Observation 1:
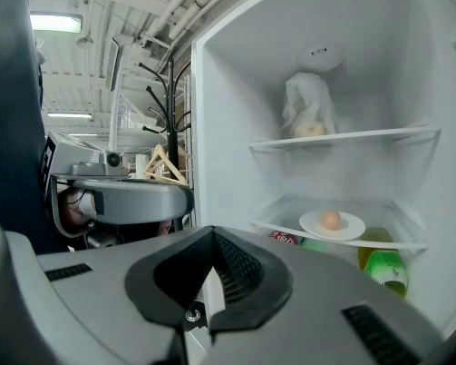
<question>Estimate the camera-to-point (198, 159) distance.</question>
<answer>approx. 25.3 centimeters</answer>
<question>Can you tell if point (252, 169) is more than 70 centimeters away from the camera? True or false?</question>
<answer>false</answer>
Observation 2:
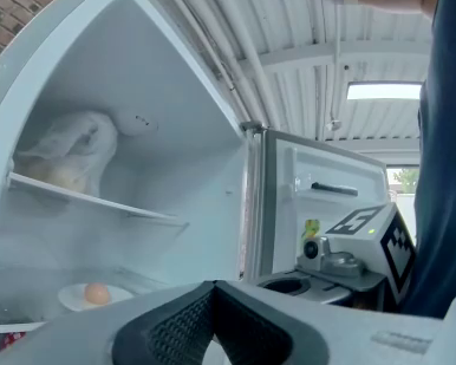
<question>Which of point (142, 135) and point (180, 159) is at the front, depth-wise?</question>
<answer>point (142, 135)</answer>
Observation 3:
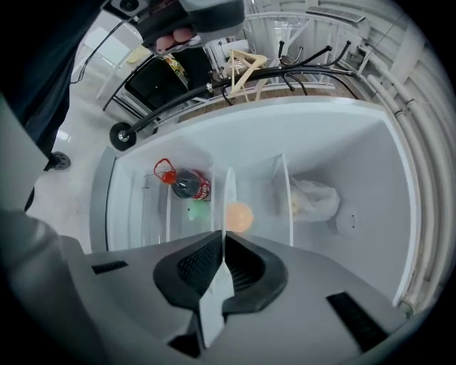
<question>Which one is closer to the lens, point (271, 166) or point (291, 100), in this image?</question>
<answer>point (291, 100)</answer>
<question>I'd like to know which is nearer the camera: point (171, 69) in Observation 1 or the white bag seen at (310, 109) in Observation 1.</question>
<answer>the white bag seen at (310, 109) in Observation 1</answer>
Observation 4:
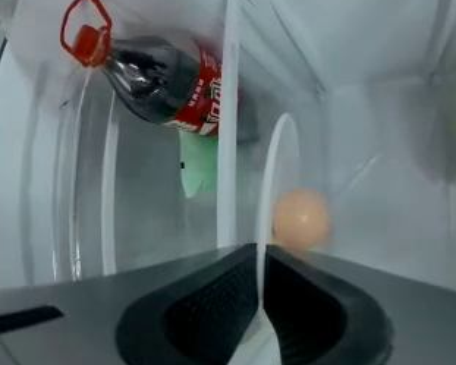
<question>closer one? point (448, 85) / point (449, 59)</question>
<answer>point (449, 59)</answer>
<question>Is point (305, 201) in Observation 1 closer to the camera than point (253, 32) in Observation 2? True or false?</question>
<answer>true</answer>
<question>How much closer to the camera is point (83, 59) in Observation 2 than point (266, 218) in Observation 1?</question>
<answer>22.1 centimeters</answer>
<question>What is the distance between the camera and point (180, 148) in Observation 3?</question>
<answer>approx. 25.1 centimeters</answer>
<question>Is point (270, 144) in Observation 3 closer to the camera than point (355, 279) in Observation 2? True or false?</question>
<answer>false</answer>
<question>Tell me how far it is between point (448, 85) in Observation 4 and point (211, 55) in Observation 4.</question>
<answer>approx. 37.8 centimeters</answer>
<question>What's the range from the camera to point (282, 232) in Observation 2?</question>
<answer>approx. 39.5 centimeters</answer>
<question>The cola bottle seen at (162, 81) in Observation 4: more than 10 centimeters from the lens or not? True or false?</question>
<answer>true</answer>
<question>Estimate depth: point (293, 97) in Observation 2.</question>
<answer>approx. 228.7 centimeters</answer>
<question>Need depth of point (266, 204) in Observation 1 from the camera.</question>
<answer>approx. 44.2 centimeters</answer>
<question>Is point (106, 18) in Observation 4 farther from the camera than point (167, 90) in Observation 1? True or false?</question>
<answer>false</answer>
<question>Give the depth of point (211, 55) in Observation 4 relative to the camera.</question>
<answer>approx. 23.2 centimeters</answer>
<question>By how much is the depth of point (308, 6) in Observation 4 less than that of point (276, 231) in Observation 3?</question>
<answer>31.6 centimeters</answer>
